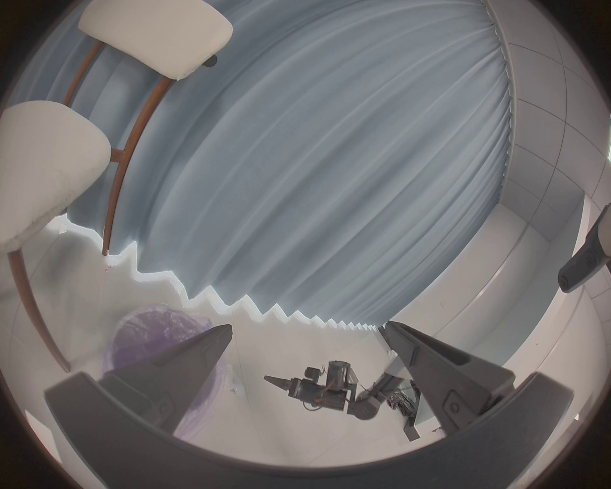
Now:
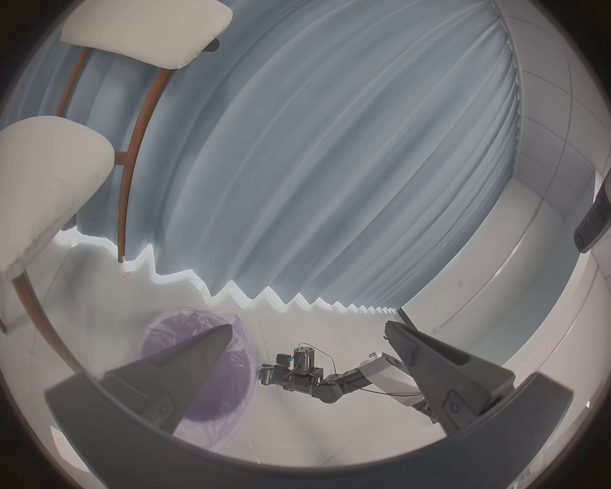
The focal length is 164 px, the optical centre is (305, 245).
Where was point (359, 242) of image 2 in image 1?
[339, 258]
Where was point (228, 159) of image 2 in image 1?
[216, 169]
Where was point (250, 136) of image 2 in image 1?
[239, 149]
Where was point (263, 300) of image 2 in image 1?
[240, 307]
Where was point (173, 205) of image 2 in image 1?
[160, 207]
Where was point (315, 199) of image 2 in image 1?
[296, 214]
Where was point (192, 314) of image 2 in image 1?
[165, 312]
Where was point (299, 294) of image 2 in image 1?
[276, 305]
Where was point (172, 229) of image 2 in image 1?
[157, 229]
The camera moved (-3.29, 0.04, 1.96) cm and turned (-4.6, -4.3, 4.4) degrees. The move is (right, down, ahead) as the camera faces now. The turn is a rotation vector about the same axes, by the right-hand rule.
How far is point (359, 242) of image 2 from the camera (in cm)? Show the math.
In image 1: (339, 258)
Lens distortion: small
Corrected for the turn = (339, 258) rotated by (4.6, 4.3, -4.4) degrees = (352, 242)
Parallax in x = 352 - 359 = -7 px, too small to triangulate
Depth by eye: about 80.2 cm
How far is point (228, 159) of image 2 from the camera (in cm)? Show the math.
In image 1: (216, 169)
Lens distortion: too large to triangulate
Depth by eye: about 37.7 cm
